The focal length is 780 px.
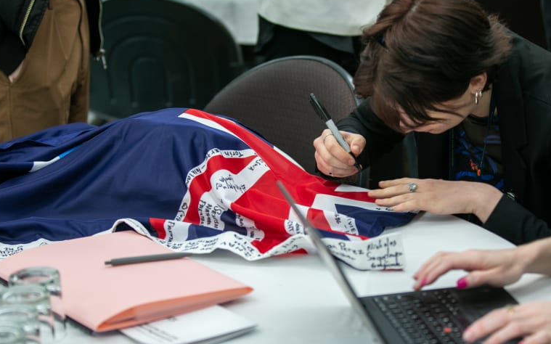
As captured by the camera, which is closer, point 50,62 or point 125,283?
point 125,283

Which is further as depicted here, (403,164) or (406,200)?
(403,164)

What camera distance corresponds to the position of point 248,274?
1.32 meters

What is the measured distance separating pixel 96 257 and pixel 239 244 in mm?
257

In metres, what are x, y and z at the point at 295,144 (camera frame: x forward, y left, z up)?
(2.09, -0.05, 0.07)

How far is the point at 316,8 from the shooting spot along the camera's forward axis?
256 centimetres

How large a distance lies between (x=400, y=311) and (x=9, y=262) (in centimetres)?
65

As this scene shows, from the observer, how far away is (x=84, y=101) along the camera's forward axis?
8.45 ft

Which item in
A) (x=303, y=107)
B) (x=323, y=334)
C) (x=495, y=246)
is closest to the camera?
(x=323, y=334)

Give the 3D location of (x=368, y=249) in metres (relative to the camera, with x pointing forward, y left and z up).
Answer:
(1.31, -0.16, -0.13)

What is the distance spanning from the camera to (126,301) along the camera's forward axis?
3.72 feet

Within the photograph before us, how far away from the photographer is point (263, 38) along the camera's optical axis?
2670 millimetres

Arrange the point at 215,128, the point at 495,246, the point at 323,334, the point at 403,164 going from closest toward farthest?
the point at 323,334
the point at 495,246
the point at 215,128
the point at 403,164

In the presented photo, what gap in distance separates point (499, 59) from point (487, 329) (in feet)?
2.20

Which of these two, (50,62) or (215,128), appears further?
(50,62)

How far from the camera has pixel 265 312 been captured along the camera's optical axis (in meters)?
1.19

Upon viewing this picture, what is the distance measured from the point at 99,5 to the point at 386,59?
4.24 feet

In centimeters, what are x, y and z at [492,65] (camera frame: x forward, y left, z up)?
(153, -42, 21)

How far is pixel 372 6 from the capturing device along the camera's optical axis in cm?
259

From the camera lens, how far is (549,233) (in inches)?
57.6

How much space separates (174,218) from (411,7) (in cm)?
62

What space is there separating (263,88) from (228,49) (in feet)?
2.97

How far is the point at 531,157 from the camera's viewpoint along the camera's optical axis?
1.60m
